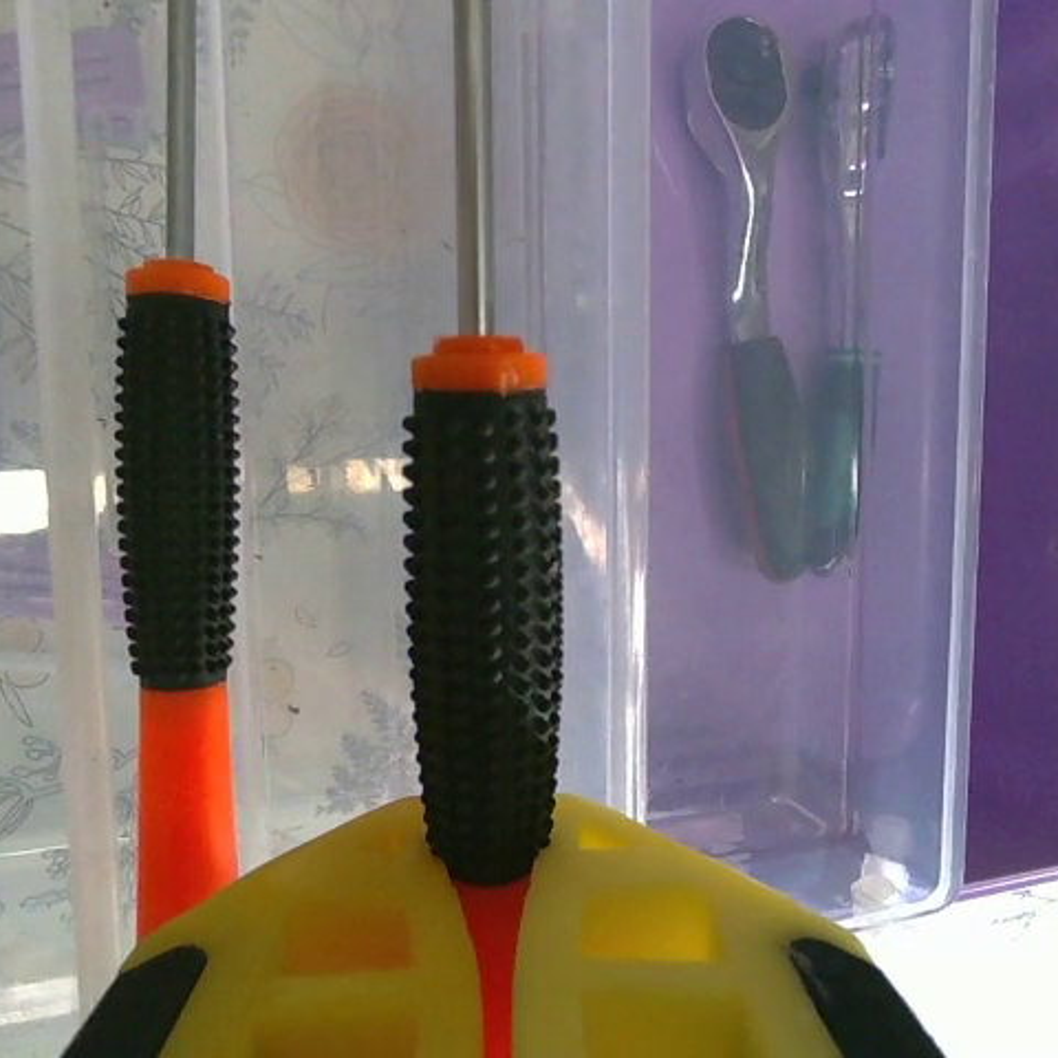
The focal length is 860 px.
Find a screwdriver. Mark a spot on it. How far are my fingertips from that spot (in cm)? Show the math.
Where the fingertips would meet: at (500, 844), depth ≈ 9.4 cm
Screwdriver: at (483, 616), depth ≈ 7.5 cm
Forward = object depth - fingertip depth = 7.5 - 9.4 = -1.9 cm
Right of the fingertips ≈ -0.2 cm
Down from the fingertips ≈ -2.7 cm
Distance = √(forward² + right² + down²) = √((-1.9)² + (-0.2)² + (-2.7)²) = 3.3 cm
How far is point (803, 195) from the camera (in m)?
0.240
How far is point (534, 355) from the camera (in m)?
0.075
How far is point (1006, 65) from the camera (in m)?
0.238
